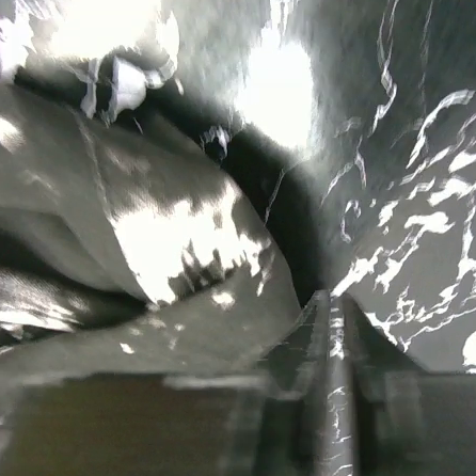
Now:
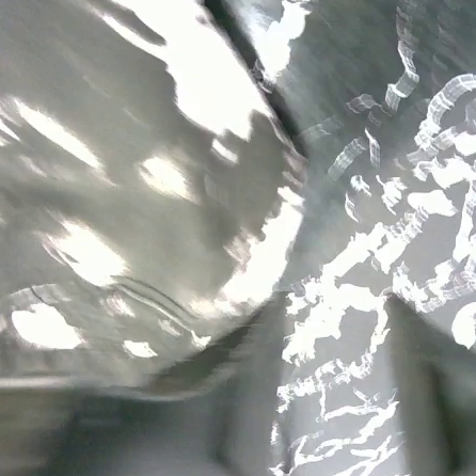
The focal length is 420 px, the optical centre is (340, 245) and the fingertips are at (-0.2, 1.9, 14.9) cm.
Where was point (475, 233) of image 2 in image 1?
out of view
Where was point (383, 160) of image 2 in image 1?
[379, 185]
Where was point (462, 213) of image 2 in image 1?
[466, 235]
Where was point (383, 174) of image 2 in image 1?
[380, 198]
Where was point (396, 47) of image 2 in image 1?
[382, 70]
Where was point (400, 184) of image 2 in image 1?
[398, 207]
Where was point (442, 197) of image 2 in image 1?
[444, 219]
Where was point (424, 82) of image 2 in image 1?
[414, 102]
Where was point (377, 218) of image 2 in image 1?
[376, 243]
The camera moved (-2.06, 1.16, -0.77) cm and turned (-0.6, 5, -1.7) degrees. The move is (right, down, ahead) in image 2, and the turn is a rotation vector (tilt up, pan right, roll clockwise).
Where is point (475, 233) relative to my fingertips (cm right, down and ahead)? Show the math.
Same point in image 1: out of view, so can't triangulate
Estimated depth ≈ 24.0 cm
Right of the camera = (x − centre x) × depth / focal length = (475 − 340) × 24.0 / 420 = 7.7 cm
Down from the camera = (y − centre y) × depth / focal length = (233 − 245) × 24.0 / 420 = -0.7 cm
From the fingertips = (right, down, depth) − fingertips = (7.7, -0.7, 24.0) − (-0.2, 1.9, 14.9) = (7.9, -2.6, 9.1) cm
If I closed now, would that point be between the fingertips? no
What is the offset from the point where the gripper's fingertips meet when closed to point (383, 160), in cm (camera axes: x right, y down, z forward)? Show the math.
Same point in image 1: (379, 185)
Lens distortion: small
Corrected for the turn = (379, 185) rotated by (0.6, -5, 1.7) degrees = (344, 181)
Parallax in x = 344 − 383 = -39 px
Pixels from centre = 344 − 340 = 4 px
Depth = (focal length × move right − pixels from centre × move ahead) / parallax = (420 × (-2.06) − 4 × (-0.77)) / (-39) = (-865.2 − (-3.08)) / (-39) = -862.12 / (-39) = 22.1 cm
Right of the camera = (x − centre x) × depth / focal length = (383 − 340) × 22.1 / 420 = 2.3 cm
Down from the camera = (y − centre y) × depth / focal length = (160 − 245) × 22.1 / 420 = -4.5 cm
From the fingertips = (right, down, depth) − fingertips = (2.3, -4.5, 22.1) − (-0.2, 1.9, 14.9) = (2.5, -6.4, 7.2) cm
If I closed now, would that point be between the fingertips? no
